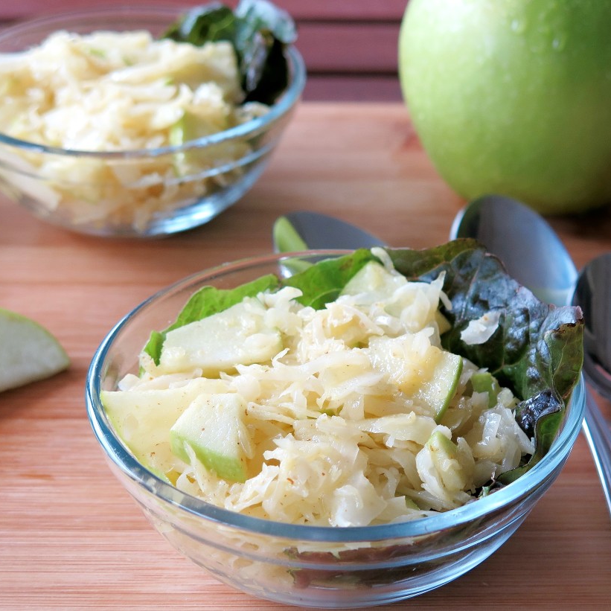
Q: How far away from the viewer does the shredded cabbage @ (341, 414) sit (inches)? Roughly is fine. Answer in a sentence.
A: Looking through the camera, the shredded cabbage @ (341, 414) is about 12in away.
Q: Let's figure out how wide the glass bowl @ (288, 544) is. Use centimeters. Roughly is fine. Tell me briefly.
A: The glass bowl @ (288, 544) is roughly 10cm across.
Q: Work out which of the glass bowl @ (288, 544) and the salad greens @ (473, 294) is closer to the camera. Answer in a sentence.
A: Of the glass bowl @ (288, 544) and the salad greens @ (473, 294), the shallower in depth is the glass bowl.
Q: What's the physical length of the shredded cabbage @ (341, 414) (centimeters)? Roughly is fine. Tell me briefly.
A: Tip to tip, the shredded cabbage @ (341, 414) measures about 10cm.
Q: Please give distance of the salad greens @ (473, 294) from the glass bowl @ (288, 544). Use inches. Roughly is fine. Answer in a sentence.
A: The vector from the salad greens @ (473, 294) to the glass bowl @ (288, 544) has a length of 4in.
